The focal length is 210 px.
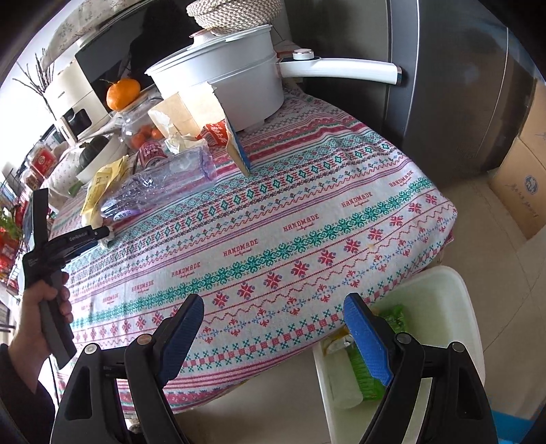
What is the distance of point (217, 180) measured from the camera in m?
0.284

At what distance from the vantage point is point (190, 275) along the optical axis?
0.221m

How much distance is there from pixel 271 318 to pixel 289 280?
0.130ft

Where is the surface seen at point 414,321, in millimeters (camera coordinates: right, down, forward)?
(262, 153, 310)

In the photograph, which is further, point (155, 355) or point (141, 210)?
point (141, 210)

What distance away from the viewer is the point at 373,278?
173 mm

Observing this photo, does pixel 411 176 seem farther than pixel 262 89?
No

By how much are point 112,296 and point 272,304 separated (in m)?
0.233

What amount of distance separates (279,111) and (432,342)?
1.647 feet

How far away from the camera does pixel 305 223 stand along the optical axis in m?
0.222

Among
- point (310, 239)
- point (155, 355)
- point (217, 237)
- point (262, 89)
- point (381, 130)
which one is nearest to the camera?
point (155, 355)

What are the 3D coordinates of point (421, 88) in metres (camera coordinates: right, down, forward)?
(0.246, -0.255, 0.216)

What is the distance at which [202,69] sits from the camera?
207mm

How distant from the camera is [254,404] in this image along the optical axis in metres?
0.380

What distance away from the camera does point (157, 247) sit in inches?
9.90

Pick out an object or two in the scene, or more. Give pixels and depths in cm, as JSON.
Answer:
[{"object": "white bin", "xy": [444, 307], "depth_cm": 22.8}, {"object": "white pot", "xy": [222, 82], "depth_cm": 23.2}, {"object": "red can", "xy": [152, 154], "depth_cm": 28.9}]

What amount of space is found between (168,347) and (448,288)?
32.3 centimetres

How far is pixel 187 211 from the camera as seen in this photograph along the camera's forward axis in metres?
0.269
